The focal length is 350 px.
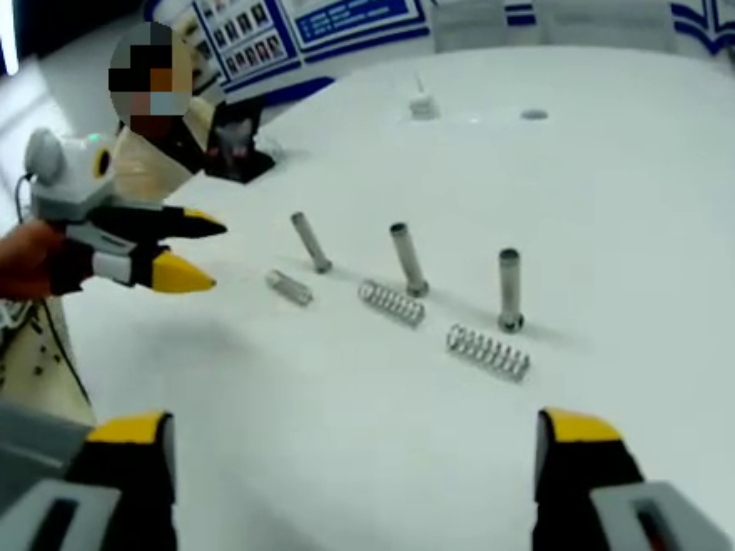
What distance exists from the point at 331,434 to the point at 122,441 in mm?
135

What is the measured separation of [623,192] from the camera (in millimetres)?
250

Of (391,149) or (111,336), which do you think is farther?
(391,149)

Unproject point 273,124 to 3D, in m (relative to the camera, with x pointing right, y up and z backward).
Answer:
(-0.242, 0.386, -0.817)

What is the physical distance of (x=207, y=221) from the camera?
0.311 m

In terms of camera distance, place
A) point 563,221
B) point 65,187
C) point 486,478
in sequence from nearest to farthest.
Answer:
point 486,478 → point 65,187 → point 563,221

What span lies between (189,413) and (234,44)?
3632 millimetres

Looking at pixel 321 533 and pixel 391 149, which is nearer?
pixel 321 533

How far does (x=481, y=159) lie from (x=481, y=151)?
2.4 cm

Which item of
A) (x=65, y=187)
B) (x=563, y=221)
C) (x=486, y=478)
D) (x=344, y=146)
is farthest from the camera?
(x=344, y=146)

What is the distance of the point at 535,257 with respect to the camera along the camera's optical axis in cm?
23.8

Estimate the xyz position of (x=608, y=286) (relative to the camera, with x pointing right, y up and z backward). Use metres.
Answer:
(0.162, -0.010, -0.196)

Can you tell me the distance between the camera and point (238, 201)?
0.499m

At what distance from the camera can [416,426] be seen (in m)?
0.180

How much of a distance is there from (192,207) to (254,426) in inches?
18.65

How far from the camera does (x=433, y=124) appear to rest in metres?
0.480

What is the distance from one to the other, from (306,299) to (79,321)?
41.8 centimetres

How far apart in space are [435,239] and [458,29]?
1.859 m

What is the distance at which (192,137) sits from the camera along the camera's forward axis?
2.774 feet

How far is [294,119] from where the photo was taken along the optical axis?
77.5 centimetres

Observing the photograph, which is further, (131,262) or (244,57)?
(244,57)

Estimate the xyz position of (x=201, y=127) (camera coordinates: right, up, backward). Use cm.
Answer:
(-47.2, 41.5, -85.2)

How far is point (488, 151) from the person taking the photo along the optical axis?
373 mm
